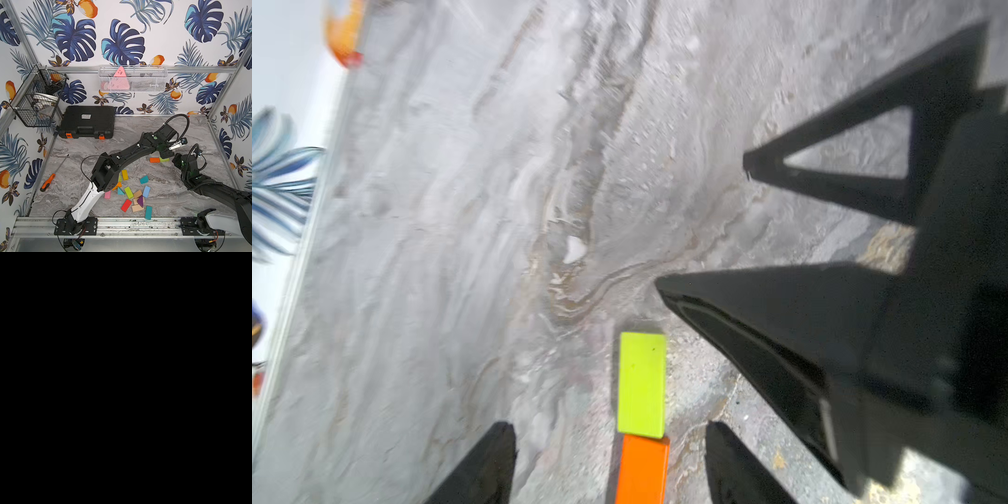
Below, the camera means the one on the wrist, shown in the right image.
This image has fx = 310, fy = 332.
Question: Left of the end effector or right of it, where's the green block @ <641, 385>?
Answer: right

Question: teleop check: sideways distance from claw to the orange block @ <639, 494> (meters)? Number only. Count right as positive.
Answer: +0.018

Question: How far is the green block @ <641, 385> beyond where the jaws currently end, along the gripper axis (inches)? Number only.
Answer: 3.3

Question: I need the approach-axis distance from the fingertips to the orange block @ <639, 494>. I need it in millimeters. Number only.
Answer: 50

